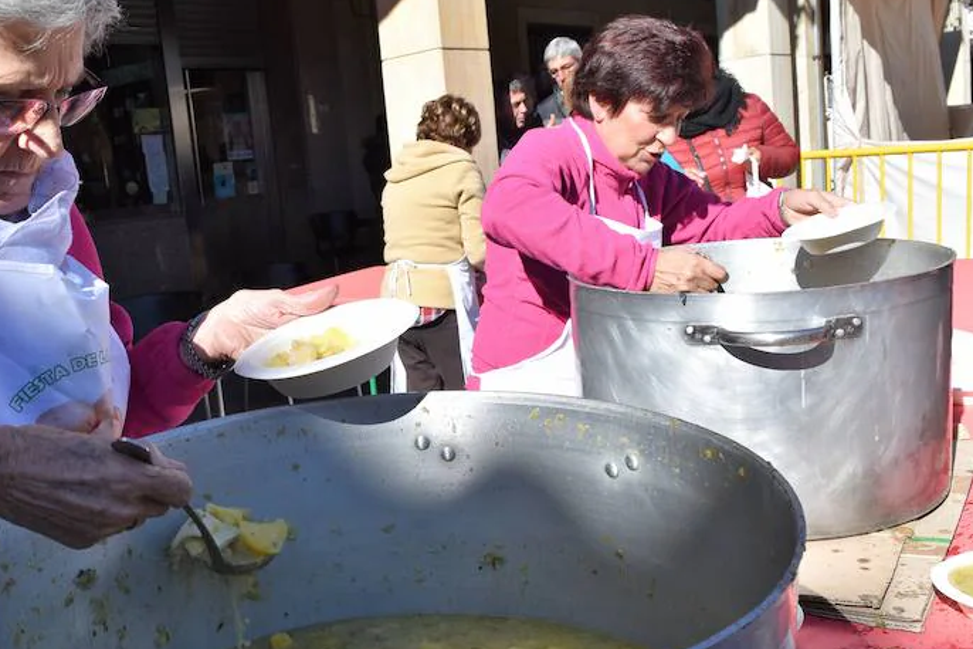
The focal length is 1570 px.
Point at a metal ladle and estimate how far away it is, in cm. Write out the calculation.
Location: (196, 519)
Edges: (119, 439), (244, 573)
Apparent size = sqrt((244 - 119)^2 + (573 - 439)^2) = 183 px
Physical size ≈ 18.7 cm
Distance = focal length * physical size / apparent size = 1570 * 18.7 / 183 = 160.4 cm
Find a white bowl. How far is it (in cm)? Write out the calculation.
Location: (342, 365)
Edges: (240, 375), (419, 315)
Apparent size = sqrt((419 - 240)^2 + (375 - 315)^2) = 189 px
Physical size ≈ 21.2 cm
Distance = focal length * physical size / apparent size = 1570 * 21.2 / 189 = 176.1 cm
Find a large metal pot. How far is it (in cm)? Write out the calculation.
Location: (799, 368)
Edges: (572, 303), (949, 411)
Apparent size = sqrt((949 - 572)^2 + (411 - 303)^2) = 392 px
Physical size ≈ 49.8 cm
Distance = focal length * physical size / apparent size = 1570 * 49.8 / 392 = 199.5 cm
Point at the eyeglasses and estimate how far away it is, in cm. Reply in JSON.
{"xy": [29, 107], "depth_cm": 154.1}
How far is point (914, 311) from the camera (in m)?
1.966
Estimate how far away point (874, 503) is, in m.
2.049
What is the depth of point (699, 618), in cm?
155.7
